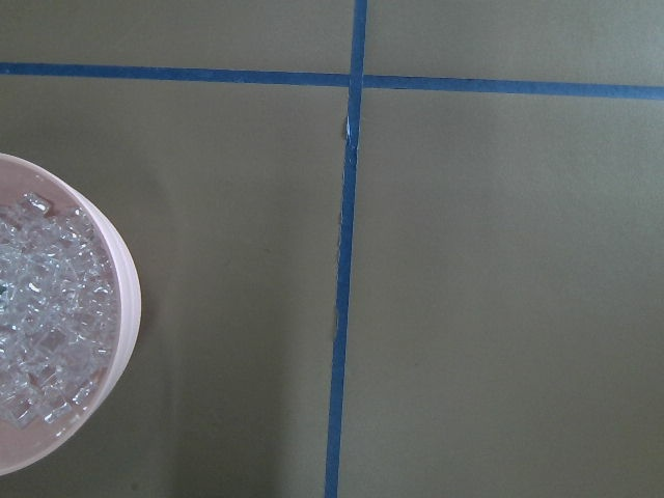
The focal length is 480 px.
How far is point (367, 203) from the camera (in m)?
0.38
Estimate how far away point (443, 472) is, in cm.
36.6
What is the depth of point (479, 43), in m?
0.38
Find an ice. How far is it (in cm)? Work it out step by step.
Pixel: (58, 296)
Edges: (59, 213), (59, 416)
Size in the image = 416 - 213 = 203 px
Real size ≈ 14.5 cm
Depth = focal length * real size / size in the image = 480 * 14.5 / 203 = 34.3 cm
